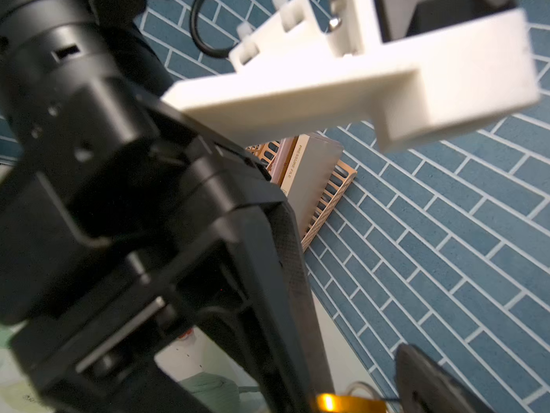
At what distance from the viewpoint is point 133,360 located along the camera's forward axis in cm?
7.3

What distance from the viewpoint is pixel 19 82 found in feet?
0.236

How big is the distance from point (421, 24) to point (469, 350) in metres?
0.564

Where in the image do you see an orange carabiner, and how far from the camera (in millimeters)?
(350, 405), 93 millimeters

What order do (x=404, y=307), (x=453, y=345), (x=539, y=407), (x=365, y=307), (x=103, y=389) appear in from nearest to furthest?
1. (x=103, y=389)
2. (x=539, y=407)
3. (x=453, y=345)
4. (x=404, y=307)
5. (x=365, y=307)

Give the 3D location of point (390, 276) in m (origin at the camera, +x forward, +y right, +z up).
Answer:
(0.582, 0.244, -0.139)

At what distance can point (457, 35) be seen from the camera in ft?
0.220

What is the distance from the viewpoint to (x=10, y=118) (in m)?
0.075

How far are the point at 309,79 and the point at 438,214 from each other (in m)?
0.554

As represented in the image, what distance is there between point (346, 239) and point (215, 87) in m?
0.627

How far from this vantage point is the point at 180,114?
79 millimetres

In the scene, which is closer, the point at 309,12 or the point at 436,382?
the point at 436,382

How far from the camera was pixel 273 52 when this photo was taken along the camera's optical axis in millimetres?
101

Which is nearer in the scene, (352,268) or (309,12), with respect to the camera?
(309,12)

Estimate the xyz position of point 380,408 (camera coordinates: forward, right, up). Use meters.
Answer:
(0.100, 0.039, -0.069)

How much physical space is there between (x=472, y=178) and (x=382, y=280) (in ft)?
0.821

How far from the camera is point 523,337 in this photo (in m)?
0.426

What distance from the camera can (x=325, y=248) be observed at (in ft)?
2.323
